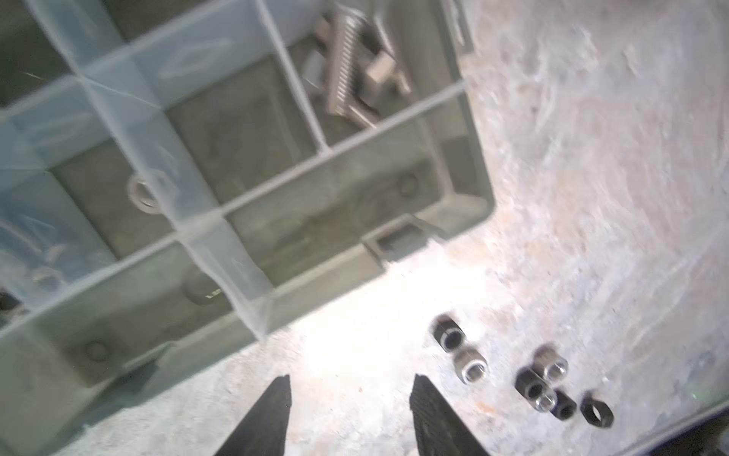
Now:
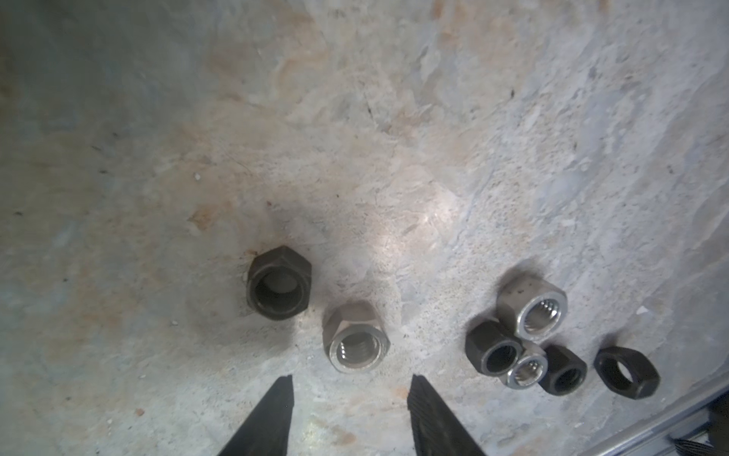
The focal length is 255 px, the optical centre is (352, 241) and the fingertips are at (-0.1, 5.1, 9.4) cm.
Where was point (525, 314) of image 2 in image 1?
[548, 368]
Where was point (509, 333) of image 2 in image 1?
[540, 377]
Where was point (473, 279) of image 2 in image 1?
[524, 347]
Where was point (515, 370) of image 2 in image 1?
[540, 400]
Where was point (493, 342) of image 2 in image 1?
[533, 380]
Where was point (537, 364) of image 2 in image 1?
[552, 398]
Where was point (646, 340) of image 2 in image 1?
[609, 398]
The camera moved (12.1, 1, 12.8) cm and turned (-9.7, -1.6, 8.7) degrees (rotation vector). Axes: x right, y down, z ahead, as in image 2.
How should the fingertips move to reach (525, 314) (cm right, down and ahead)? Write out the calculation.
Same point in image 1: (548, 368)
Lens distortion: small
Corrected for the turn = (548, 368) rotated by (9.7, 1.6, -8.7) degrees = (561, 291)
Parallax in x = 561 − 525 = 36 px
Pixels from centre = 561 − 352 = 209 px
Depth = (focal length × move right − pixels from centre × move ahead) / parallax = (255 × 12.1 − 209 × 12.8) / 36 = (3085.5 − 2675.2) / 36 = 410.3 / 36 = 11.4 cm
Right of the camera ≈ 7.8 cm
Down from the camera ≈ 3.0 cm
From the fingertips = (right, down, depth) − fingertips = (7.8, 3.0, 11.4) − (-0.1, 5.1, 9.4) = (7.9, -2.1, 2.0) cm
Between the fingers? no
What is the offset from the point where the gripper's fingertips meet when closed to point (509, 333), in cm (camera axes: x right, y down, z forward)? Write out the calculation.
Same point in image 1: (540, 377)
Lens distortion: small
Corrected for the turn = (540, 377) rotated by (9.7, 1.6, -8.7) degrees = (554, 300)
Parallax in x = 554 − 509 = 45 px
Pixels from centre = 554 − 352 = 202 px
Depth = (focal length × move right − pixels from centre × move ahead) / parallax = (255 × 12.1 − 202 × 12.8) / 45 = (3085.5 − 2585.6) / 45 = 499.9 / 45 = 11.1 cm
Right of the camera ≈ 6.9 cm
Down from the camera ≈ 3.7 cm
From the fingertips = (right, down, depth) − fingertips = (6.9, 3.7, 11.1) − (-0.1, 5.1, 9.4) = (7.0, -1.4, 1.7) cm
Between the fingers? no
